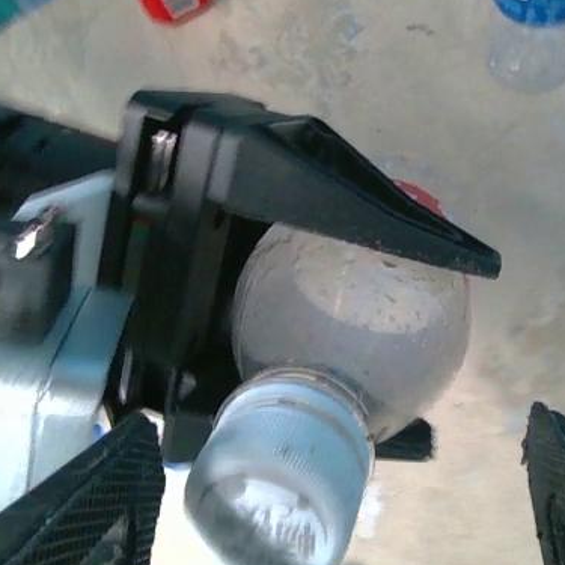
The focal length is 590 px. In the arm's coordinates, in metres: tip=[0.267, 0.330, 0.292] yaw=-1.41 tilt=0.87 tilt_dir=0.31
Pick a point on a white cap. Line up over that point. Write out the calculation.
White cap: pixel (280, 487)
Where the gripper would land: (349, 445)
Offset right in the picture ≈ -0.010 m
Offset up in the picture ≈ -0.006 m
Picture right, in the arm's axes = (cos(yaw), sin(yaw)) = (cos(-1.41), sin(-1.41)) = (0.160, -0.987)
Picture up, in the arm's axes = (-sin(yaw), cos(yaw)) = (0.987, 0.160)
Move = offset right × picture right + offset up × picture up = -0.010 × (0.160, -0.987) + (-0.006) × (0.987, 0.160) = (-0.008, 0.009) m
Target = tip + move = (0.267, 0.330) + (-0.008, 0.009) = (0.259, 0.339) m
Distance to move = √((-0.008)² + 0.009²) = 0.012 m
Lined up before moving (within 0.02 m)? 0.012 < 0.02, so yes
